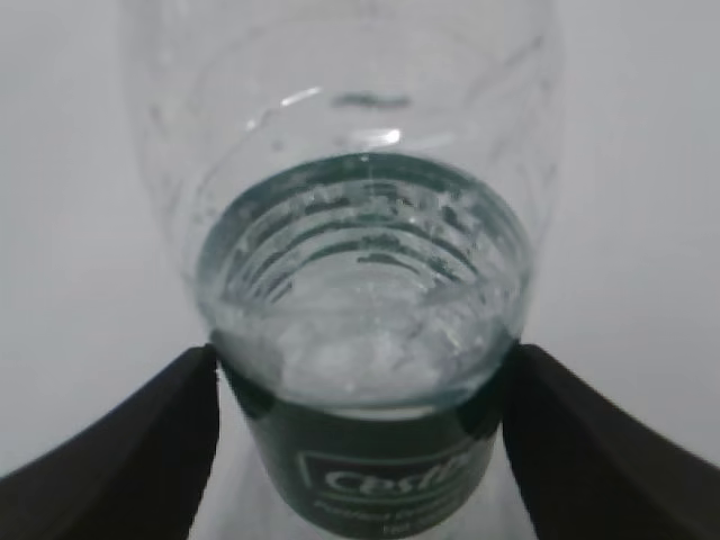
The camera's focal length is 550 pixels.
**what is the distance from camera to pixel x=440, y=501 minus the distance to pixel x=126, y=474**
Seen from the camera, pixel x=440, y=501 lies further off than pixel x=126, y=474 by about 31 millimetres.

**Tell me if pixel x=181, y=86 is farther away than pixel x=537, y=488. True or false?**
true

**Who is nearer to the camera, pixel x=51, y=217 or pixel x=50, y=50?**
The nearer to the camera, of pixel x=51, y=217 and pixel x=50, y=50, is pixel x=51, y=217.

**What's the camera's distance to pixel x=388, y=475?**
Measured from the camera, pixel x=388, y=475 is 92 millimetres away.

